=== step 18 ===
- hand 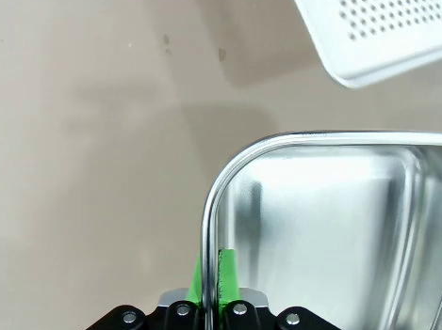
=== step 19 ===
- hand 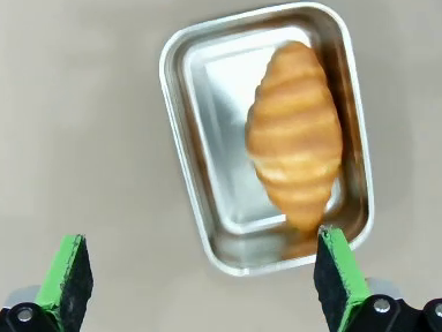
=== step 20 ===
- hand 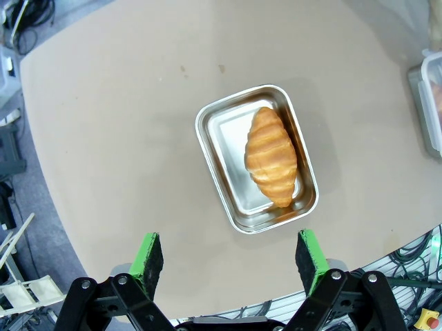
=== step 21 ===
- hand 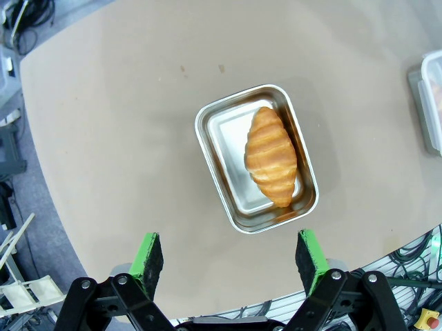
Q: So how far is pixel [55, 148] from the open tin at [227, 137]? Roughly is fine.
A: It's about 33 cm.
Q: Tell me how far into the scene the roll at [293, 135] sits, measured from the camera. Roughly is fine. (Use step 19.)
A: Close to 29 cm.
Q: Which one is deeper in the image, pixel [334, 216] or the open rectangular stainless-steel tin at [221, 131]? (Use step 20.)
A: Pixel [334, 216] is farther.
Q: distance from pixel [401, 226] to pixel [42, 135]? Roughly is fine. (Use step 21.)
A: About 69 cm apart.
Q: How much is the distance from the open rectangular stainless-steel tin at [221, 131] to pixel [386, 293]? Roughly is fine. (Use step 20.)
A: That's roughly 21 cm.
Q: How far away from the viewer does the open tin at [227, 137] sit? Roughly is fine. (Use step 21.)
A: 25 cm, roughly.
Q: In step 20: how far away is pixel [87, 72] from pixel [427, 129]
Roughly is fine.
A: The distance is about 59 cm.
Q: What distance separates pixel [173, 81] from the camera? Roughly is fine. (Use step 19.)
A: About 31 cm from the camera.
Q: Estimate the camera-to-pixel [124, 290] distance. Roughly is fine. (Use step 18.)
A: Approximately 36 cm.
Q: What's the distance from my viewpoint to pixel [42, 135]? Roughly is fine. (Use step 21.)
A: 38 cm, roughly.
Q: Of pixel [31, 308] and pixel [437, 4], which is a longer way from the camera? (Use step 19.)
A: Pixel [437, 4] is deeper.
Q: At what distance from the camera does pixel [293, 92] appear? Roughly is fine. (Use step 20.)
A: I'd say 35 cm.
